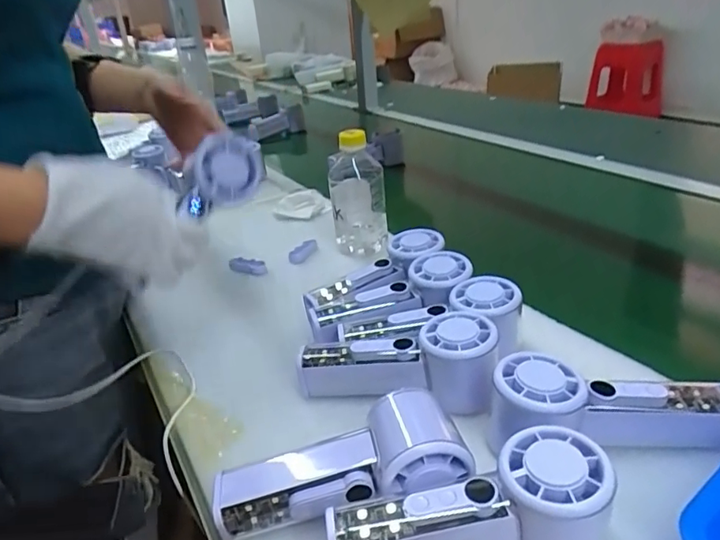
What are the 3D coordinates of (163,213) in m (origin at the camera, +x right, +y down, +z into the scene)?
(-0.150, -0.043, 0.403)

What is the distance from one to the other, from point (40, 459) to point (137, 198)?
11.20 inches

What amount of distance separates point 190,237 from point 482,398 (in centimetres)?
26.0

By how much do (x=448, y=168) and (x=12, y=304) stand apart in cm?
78.6

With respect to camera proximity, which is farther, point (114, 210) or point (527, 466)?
point (114, 210)

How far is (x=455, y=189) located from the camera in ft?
3.463

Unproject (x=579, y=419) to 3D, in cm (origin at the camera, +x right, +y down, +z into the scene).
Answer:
(13.7, 9.3, 32.9)

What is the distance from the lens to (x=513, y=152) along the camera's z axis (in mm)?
1006

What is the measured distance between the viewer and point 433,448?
0.298 meters

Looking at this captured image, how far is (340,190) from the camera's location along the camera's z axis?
2.099 ft

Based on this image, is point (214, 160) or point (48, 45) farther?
point (48, 45)

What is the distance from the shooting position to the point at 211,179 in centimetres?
45.5

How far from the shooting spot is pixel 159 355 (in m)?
0.492

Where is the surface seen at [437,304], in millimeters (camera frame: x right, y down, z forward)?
(66, 29, 450)

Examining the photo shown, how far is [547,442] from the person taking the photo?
29.3 centimetres

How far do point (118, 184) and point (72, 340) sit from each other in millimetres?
191

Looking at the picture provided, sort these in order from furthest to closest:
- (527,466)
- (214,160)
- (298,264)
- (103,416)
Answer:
(298,264) > (103,416) > (214,160) > (527,466)

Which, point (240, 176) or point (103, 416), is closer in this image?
point (240, 176)

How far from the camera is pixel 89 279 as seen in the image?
1.588 feet

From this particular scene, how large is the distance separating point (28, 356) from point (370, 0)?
465 millimetres

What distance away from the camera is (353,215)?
2.111 ft

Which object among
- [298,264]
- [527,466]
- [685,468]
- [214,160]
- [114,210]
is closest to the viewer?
[527,466]

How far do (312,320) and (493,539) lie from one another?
0.806 feet
